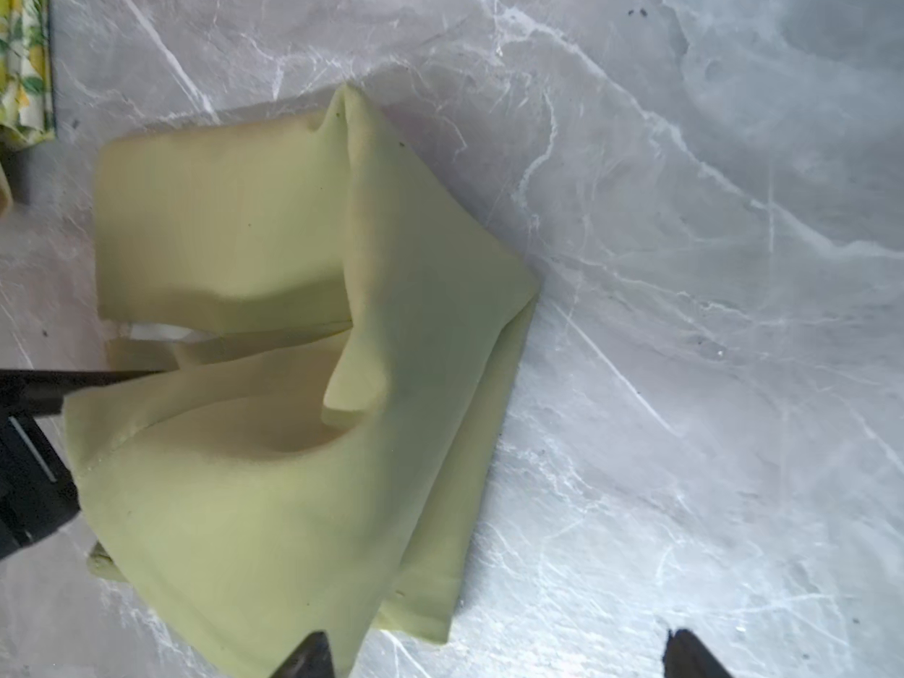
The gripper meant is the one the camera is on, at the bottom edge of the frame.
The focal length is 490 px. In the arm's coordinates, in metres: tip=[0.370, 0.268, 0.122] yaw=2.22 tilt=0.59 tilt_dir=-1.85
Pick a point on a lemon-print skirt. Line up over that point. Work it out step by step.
Lemon-print skirt: pixel (17, 49)
Spot straight below the gripper: (592, 513)
Error right in the image ≈ -0.346 m
Error up in the image ≈ 0.237 m
Image right, in the arm's axes = (cos(yaw), sin(yaw)) = (cos(2.22), sin(2.22)) = (-0.605, 0.797)
Image up, in the arm's axes = (-sin(yaw), cos(yaw)) = (-0.797, -0.605)
Move = error right · image right + error up · image up = -0.346 · (-0.605, 0.797) + 0.237 · (-0.797, -0.605) = (0.020, -0.419) m
Target = tip + move = (0.370, 0.268) + (0.020, -0.419) = (0.390, -0.151) m
Length of the move = √(0.020² + (-0.419)²) = 0.419 m
Lined up before moving (within 0.02 m)? 0.419 ≥ 0.02, so no
